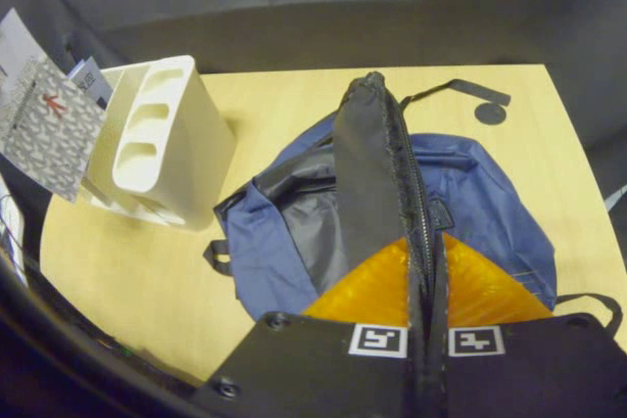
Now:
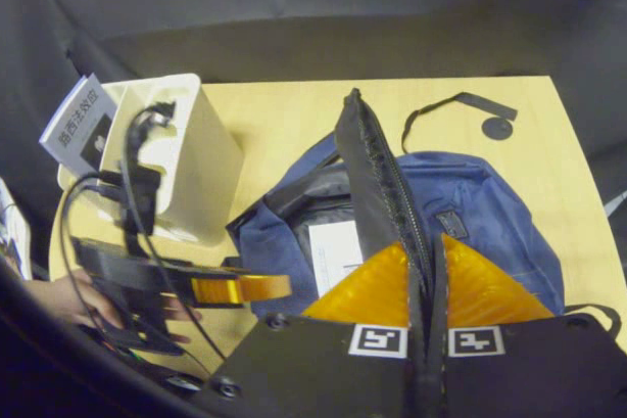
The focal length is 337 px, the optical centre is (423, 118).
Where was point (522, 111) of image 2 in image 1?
[516, 98]
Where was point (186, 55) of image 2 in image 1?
[183, 44]
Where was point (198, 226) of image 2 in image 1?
[186, 208]
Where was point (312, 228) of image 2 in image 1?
[300, 210]
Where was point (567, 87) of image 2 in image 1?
[561, 75]
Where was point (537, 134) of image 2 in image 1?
[532, 123]
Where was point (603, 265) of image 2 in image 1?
[602, 259]
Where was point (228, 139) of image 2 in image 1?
[221, 124]
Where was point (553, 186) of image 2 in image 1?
[548, 170]
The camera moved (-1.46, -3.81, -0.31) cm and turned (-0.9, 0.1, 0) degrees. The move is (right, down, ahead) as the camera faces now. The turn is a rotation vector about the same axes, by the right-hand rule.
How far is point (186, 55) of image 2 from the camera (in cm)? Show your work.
In image 1: (183, 44)
Lens distortion: too large to triangulate
Estimated depth ≈ 63.0 cm
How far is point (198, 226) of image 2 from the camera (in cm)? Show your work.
In image 1: (186, 208)
Lens distortion: too large to triangulate
Estimated depth ≈ 37.1 cm
